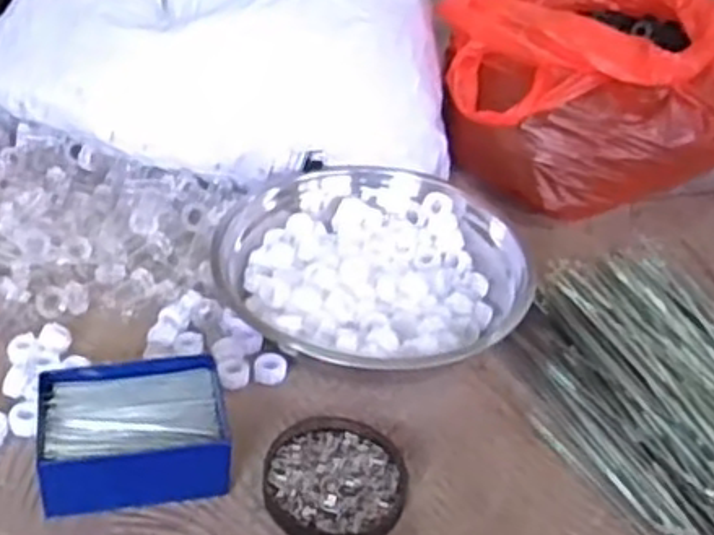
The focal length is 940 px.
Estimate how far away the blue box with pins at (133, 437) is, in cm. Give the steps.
Edge pixels: (35, 440), (231, 440)
Real span ≈ 11.9 cm
Span in pixels = 231 − 35 = 196 px
Distance = focal length × real span ÷ span in pixels = 940 × 11.9 ÷ 196 = 57.1 cm
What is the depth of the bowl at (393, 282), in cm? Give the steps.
Edge pixels: (212, 269), (530, 269)
Real span ≈ 23.2 cm
Span in pixels = 530 − 212 = 318 px
Distance = focal length × real span ÷ span in pixels = 940 × 23.2 ÷ 318 = 68.6 cm
